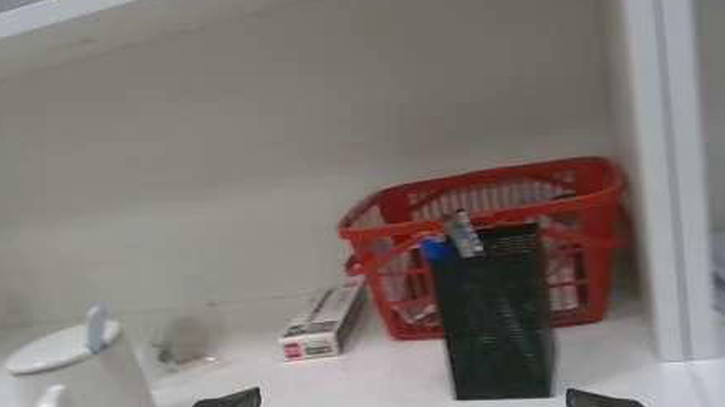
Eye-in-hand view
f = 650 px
open gripper how much for the black pen holder? My estimate is 0.073 m.
How long does the black pen holder measure from end to end? close to 0.127 m
Check which of the white mug and the red basket is farther from the camera. Probably the red basket.
the depth at the black pen holder? Depth: 0.440 m.
